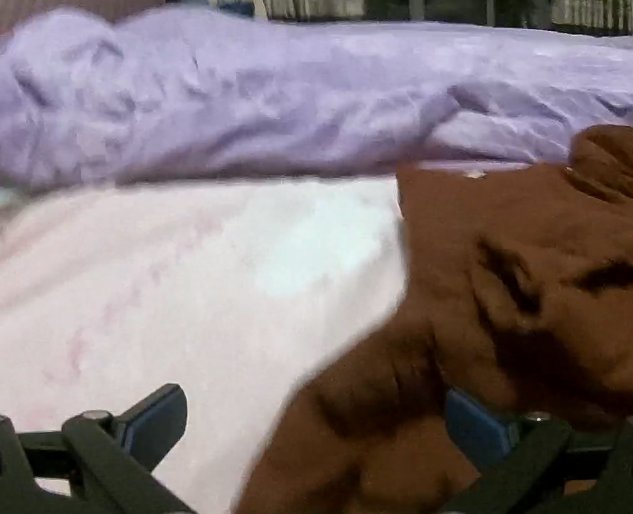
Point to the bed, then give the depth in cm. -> [117, 307], 29.5 centimeters
